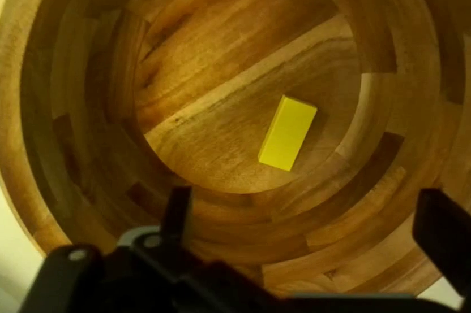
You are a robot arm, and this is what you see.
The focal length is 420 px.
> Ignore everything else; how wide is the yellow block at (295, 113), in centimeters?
roughly 3.1 centimeters
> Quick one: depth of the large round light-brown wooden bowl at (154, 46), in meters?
Close to 0.323 meters.
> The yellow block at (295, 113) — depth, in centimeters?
That's 33.9 centimeters.
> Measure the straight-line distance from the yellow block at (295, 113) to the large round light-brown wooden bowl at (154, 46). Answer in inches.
approx 4.9 inches
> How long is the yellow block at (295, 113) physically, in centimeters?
close to 5.9 centimeters
